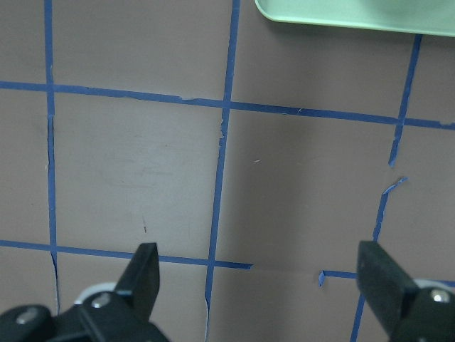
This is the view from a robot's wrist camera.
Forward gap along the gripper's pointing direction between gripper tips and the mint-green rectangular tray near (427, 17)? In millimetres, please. Approx. 309 millimetres
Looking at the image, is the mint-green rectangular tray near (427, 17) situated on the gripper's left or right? Right
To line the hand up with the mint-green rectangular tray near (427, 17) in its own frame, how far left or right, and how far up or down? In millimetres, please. Right 229 millimetres and up 174 millimetres
